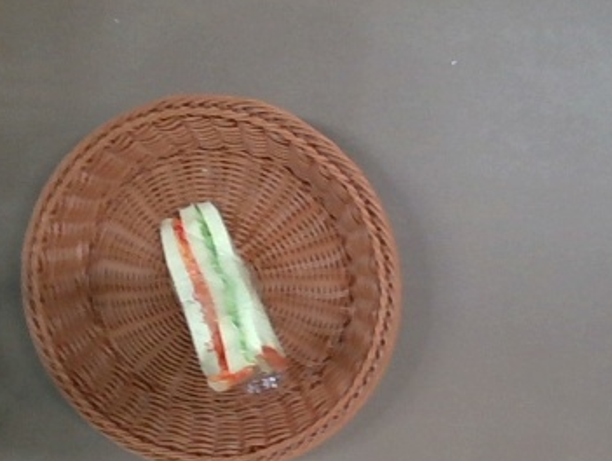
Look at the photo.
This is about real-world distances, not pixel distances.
Distance (the spot at (x=304, y=168), the spot at (x=204, y=240)): 9.4 centimetres.
the spot at (x=584, y=325) observed depth: 55.6 centimetres.
viewer distance to the spot at (x=102, y=297): 56.7 centimetres.
